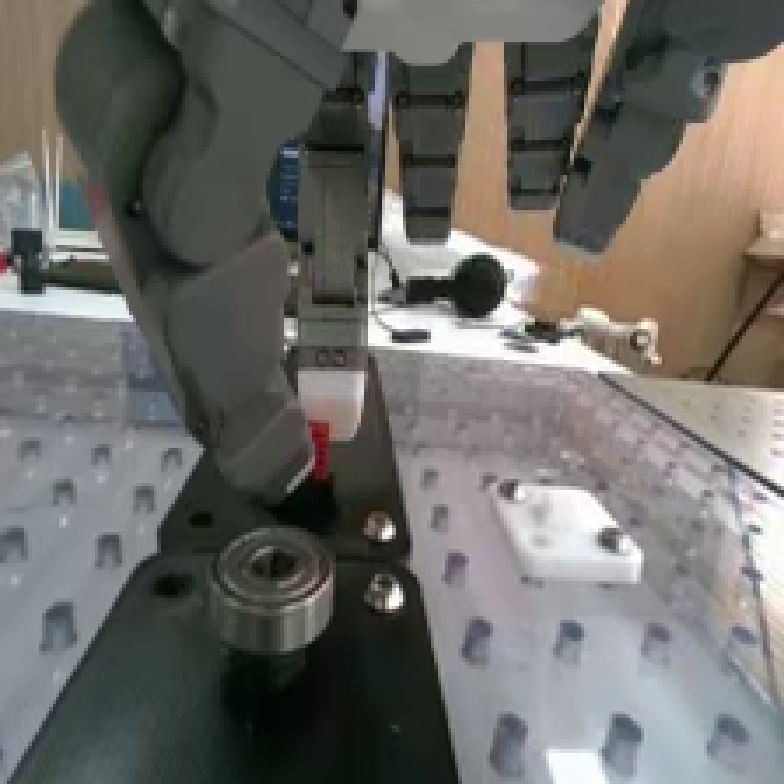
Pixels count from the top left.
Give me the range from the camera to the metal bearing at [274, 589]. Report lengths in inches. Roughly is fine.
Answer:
3 inches
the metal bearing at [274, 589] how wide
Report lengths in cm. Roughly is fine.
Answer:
2 centimetres
